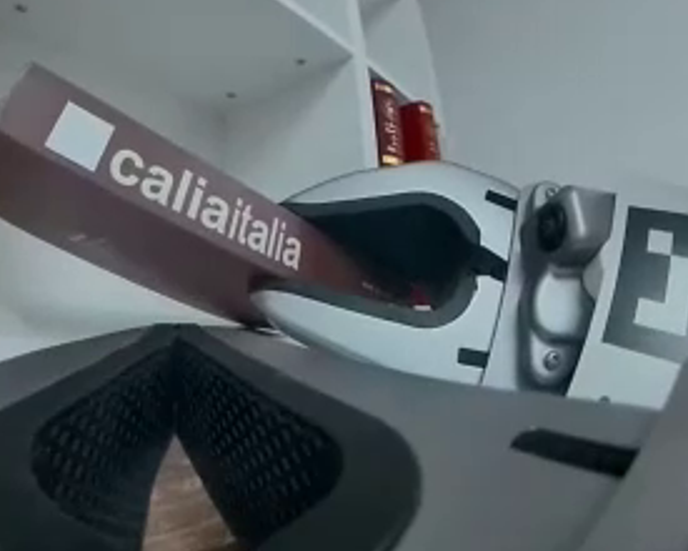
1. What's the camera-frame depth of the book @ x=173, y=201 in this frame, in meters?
The camera is separated from the book @ x=173, y=201 by 0.126 meters.
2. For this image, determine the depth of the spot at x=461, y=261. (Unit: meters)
In camera coordinates, the spot at x=461, y=261 has a depth of 0.185 meters.
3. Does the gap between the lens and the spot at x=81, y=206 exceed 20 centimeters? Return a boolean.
false
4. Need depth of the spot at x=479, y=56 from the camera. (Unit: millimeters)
From the viewpoint of this photo, the spot at x=479, y=56 is 946 millimeters away.
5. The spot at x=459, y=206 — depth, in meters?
The camera is separated from the spot at x=459, y=206 by 0.179 meters.
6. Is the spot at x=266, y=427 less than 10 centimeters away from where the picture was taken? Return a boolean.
true
